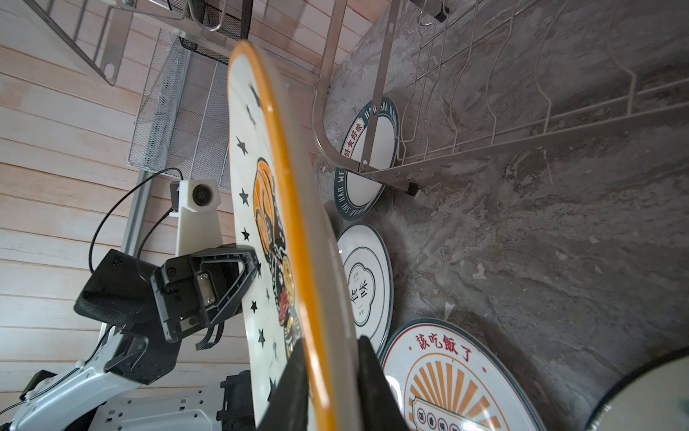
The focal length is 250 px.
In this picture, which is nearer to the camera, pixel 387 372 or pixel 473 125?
pixel 473 125

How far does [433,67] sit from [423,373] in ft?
1.160

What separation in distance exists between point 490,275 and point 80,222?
872 millimetres

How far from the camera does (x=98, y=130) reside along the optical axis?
0.588 metres

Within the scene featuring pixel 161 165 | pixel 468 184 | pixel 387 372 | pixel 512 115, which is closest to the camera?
pixel 512 115

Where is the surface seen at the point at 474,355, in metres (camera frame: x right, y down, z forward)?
(0.107, 0.108, 0.210)

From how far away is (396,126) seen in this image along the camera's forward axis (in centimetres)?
38.6

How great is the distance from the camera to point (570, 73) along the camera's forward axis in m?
0.196

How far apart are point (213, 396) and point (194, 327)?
1.020 feet

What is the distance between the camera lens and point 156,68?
1.876 feet

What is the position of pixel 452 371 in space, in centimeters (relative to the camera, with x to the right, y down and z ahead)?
(9.7, 13.2, 23.0)

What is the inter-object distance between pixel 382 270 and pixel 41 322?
844mm

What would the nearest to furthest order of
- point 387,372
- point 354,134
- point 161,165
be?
point 387,372 → point 354,134 → point 161,165

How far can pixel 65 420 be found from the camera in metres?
0.321

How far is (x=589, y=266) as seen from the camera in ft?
0.552

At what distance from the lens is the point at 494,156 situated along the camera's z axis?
0.240 m

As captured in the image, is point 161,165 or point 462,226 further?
point 161,165

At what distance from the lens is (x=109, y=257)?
9.37 inches

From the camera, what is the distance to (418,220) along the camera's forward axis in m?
0.314

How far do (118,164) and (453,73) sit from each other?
78.5 centimetres

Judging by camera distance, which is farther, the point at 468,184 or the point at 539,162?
the point at 468,184

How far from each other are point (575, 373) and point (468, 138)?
20.1cm

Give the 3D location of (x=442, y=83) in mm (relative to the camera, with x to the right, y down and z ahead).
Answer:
(125, -159, 321)
